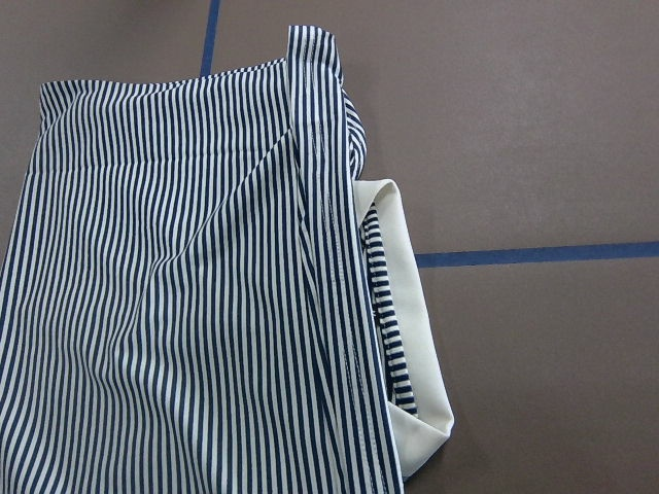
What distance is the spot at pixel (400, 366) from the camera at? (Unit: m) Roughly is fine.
The estimated depth of the spot at pixel (400, 366) from the camera is 0.29 m.

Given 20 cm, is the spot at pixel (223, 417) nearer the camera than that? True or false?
False

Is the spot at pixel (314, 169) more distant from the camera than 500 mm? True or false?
False

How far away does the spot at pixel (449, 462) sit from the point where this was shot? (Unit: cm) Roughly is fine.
In this image, the depth of the spot at pixel (449, 462) is roughly 28 cm.

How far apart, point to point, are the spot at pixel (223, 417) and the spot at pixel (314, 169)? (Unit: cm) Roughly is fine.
The spot at pixel (223, 417) and the spot at pixel (314, 169) sit about 18 cm from each other.

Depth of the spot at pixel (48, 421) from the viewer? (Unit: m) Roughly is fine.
Seen from the camera, the spot at pixel (48, 421) lies at a depth of 0.33 m.

